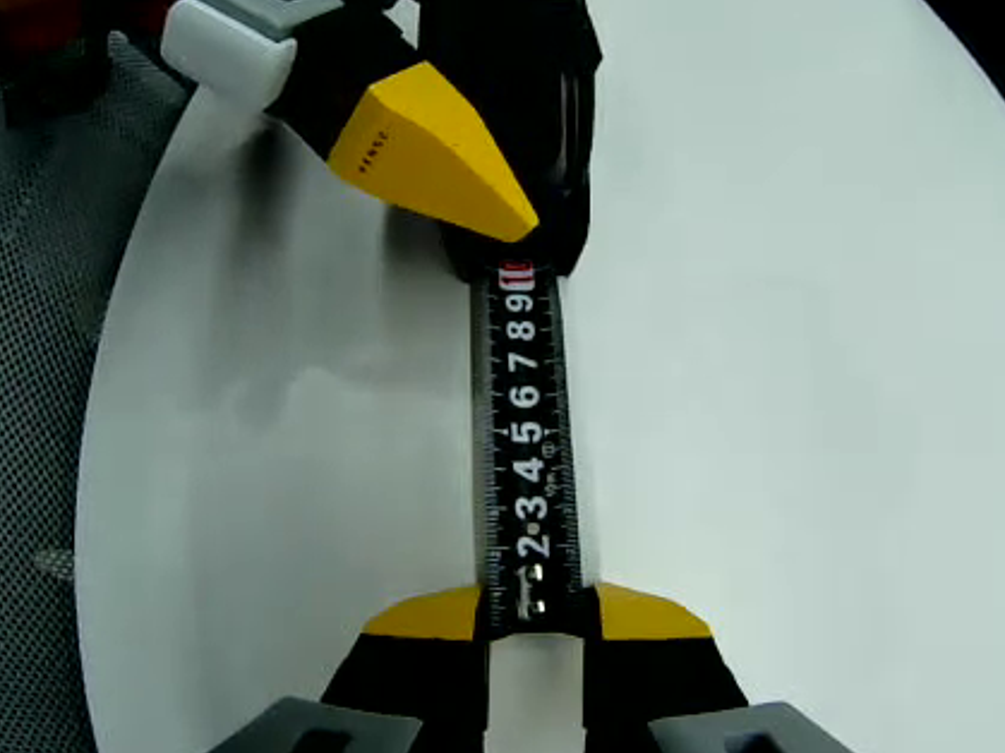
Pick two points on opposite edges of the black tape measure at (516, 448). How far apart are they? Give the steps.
Actual size ≈ 2.1 cm
Edges: (483, 451), (569, 445)
Apparent size = √((569 - 483)² + (451 - 445)²) = 86 px
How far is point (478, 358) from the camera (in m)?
0.140
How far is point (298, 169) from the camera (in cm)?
18.9
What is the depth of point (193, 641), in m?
0.115
